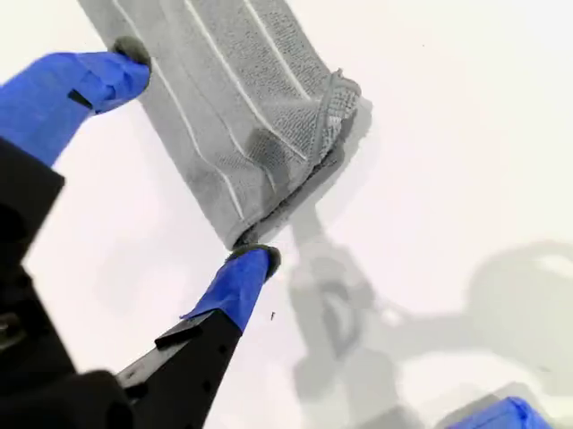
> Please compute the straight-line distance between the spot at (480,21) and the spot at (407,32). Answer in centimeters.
2.9 cm
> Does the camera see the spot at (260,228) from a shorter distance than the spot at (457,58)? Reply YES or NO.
NO
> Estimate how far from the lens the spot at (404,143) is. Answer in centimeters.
17.9 cm
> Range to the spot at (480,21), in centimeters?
16.2 cm
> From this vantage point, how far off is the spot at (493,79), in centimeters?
16.4 cm
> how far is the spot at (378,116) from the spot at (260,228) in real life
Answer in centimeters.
8.1 cm
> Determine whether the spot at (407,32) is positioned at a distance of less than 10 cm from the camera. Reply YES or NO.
NO
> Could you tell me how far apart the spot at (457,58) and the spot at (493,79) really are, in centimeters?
1.7 cm
